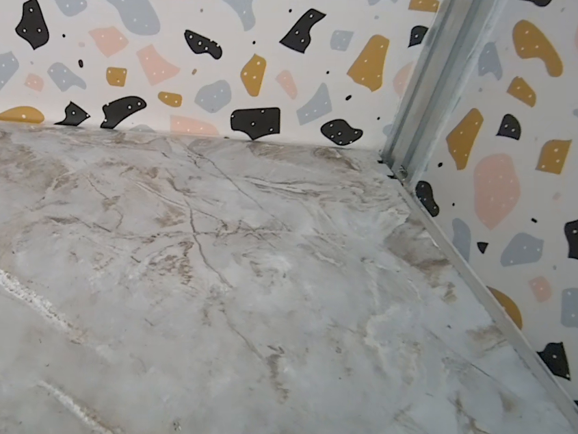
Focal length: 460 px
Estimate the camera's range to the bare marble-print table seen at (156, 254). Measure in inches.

12.6 in.

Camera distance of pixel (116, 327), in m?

0.262 m.

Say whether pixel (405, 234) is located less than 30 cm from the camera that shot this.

No.

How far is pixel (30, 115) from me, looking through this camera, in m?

0.446 m.

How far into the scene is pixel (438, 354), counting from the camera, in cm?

32.6 cm.

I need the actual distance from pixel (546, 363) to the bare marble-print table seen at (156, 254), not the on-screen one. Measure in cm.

30.8 cm.

